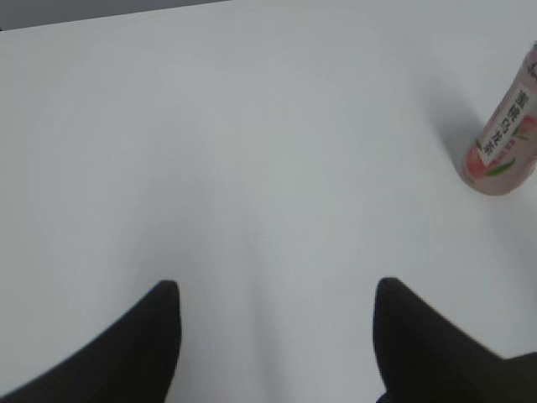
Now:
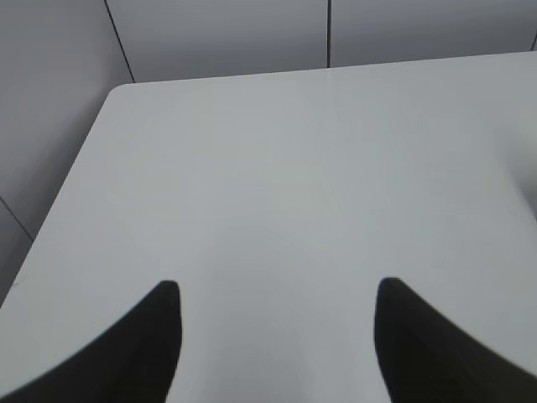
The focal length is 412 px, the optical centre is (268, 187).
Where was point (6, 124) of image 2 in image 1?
out of view
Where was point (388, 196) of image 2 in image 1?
[335, 170]
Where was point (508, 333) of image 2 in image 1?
[464, 306]
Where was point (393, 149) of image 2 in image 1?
[335, 114]
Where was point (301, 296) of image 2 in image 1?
[260, 299]
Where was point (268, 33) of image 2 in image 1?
out of view
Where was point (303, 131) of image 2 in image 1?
[236, 100]
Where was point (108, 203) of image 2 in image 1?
[23, 218]
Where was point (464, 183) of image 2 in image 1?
[409, 146]
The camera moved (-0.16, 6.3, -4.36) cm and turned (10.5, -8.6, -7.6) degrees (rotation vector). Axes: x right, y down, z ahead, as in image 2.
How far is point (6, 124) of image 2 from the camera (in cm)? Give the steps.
Same point in image 1: out of view, so can't triangulate
Estimated depth ≈ 47.6 cm
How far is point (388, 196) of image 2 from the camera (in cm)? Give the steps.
Same point in image 1: (335, 170)
Lens distortion: small
Corrected for the turn = (335, 170) rotated by (-10.5, 8.6, 7.6) degrees = (398, 260)
Parallax in y = 260 − 196 = 64 px
Pixels from centre = 260 − 187 = 73 px
Depth = (focal length × move down − pixels from centre × move ahead) / parallax = (412 × 6.3 − 73 × (-4.36)) / 64 = (2595.6 − (-318.28)) / 64 = 2913.88 / 64 = 45.5 cm
